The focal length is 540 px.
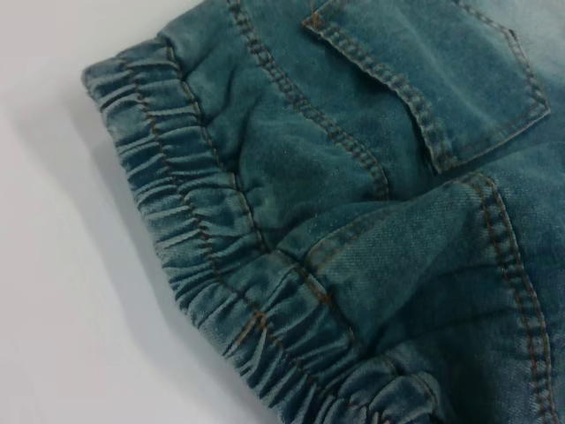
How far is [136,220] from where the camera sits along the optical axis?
22.6 centimetres

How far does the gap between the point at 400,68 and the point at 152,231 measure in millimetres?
157

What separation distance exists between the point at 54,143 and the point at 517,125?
238mm

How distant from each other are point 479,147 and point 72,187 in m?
0.197

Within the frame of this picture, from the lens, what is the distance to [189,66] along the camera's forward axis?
25.8 centimetres

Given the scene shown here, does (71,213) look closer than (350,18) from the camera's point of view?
Yes

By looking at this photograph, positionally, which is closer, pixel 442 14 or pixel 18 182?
pixel 18 182

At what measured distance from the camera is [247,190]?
24.0 cm

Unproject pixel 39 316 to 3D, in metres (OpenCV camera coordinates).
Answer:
(-0.087, 0.037, 0.198)

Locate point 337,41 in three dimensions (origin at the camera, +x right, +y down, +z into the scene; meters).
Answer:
(0.032, -0.091, 0.286)

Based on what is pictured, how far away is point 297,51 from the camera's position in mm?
281

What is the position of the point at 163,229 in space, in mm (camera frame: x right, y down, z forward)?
(-46, 6, 219)

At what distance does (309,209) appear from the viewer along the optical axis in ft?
0.763

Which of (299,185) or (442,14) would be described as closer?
(299,185)

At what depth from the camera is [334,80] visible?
27.7 cm

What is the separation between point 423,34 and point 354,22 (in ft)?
0.160

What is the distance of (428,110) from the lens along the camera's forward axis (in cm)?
27.1

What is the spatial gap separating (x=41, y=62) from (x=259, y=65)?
0.339 ft

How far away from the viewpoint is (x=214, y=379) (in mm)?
203

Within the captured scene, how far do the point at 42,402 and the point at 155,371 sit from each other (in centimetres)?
3.8

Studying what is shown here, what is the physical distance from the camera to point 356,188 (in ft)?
0.788
